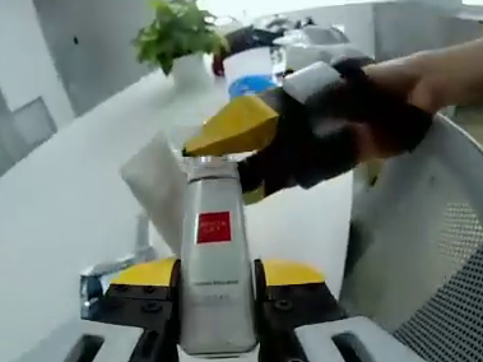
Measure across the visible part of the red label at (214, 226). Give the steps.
True size ~ 1.4 cm
Edge pixels: (198, 226), (231, 226)
Apparent size = 231 - 198 = 33 px
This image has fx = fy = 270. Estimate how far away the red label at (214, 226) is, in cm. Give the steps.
Distance = focal length * true size / apparent size = 270 * 1.4 / 33 = 11.5 cm
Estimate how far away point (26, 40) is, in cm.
208.4
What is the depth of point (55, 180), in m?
0.648
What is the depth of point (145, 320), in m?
0.063
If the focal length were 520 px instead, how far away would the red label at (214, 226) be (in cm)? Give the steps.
Distance = focal length * true size / apparent size = 520 * 1.4 / 33 = 22.1 cm
